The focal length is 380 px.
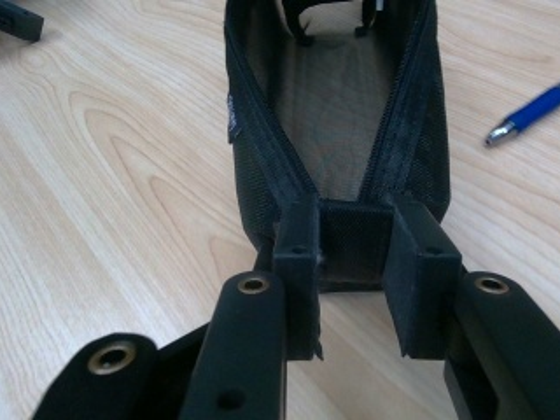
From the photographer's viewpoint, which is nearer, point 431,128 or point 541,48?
point 431,128

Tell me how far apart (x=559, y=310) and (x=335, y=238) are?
0.114m

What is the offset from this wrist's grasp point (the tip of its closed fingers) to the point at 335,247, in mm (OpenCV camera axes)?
(-4, 3, -15)

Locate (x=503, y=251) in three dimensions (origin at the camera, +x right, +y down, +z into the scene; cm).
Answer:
(9.9, 1.8, 16.1)

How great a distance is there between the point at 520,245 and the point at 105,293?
0.192 meters

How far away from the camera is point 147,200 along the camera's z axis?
21.4 cm

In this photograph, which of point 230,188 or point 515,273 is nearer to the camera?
point 515,273

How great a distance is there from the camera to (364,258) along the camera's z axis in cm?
9.6

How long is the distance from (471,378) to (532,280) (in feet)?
0.362

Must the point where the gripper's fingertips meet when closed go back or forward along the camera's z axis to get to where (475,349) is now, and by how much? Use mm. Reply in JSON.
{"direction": "back", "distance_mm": 50}

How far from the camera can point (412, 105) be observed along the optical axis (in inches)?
4.77

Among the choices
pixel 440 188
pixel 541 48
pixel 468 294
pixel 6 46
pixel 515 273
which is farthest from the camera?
pixel 6 46

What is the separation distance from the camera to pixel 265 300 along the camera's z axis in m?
0.069

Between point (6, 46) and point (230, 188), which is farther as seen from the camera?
point (6, 46)

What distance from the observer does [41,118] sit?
273 mm

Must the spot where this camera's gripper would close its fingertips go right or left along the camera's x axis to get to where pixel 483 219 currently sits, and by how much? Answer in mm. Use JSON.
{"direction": "right", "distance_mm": 77}

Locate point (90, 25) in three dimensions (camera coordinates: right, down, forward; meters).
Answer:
(-0.161, -0.158, 0.337)

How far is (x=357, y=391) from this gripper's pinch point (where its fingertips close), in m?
0.070

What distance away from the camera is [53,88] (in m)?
0.291

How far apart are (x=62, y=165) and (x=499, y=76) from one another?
273mm

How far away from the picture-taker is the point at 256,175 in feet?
0.407

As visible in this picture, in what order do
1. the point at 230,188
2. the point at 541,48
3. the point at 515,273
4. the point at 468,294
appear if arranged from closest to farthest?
1. the point at 468,294
2. the point at 515,273
3. the point at 230,188
4. the point at 541,48

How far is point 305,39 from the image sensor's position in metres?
0.263

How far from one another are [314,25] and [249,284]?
0.801 ft

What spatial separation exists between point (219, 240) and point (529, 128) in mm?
175

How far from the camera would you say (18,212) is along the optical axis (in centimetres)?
22.6

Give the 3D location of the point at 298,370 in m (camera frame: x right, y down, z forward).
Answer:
(0.008, 0.063, 0.150)
